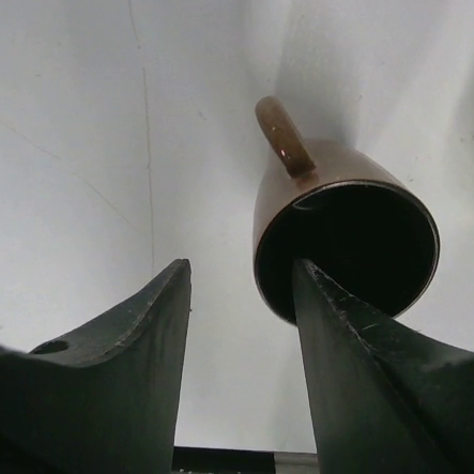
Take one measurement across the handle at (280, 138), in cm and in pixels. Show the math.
Real size ≈ 1.0 cm
Edge pixels: (271, 144), (297, 129)
Size in pixels = √((297 - 271)² + (144 - 129)²) = 30 px
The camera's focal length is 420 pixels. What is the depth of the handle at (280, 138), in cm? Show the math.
Distance from the camera = focal length × real size / size in pixels = 420 × 1.0 / 30 = 14.0 cm
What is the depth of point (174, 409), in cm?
12.0
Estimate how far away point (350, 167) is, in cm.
15.3
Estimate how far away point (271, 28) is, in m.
0.19
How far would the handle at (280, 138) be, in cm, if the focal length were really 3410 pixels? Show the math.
Distance from the camera = focal length × real size / size in pixels = 3410 × 1.0 / 30 = 113.7 cm
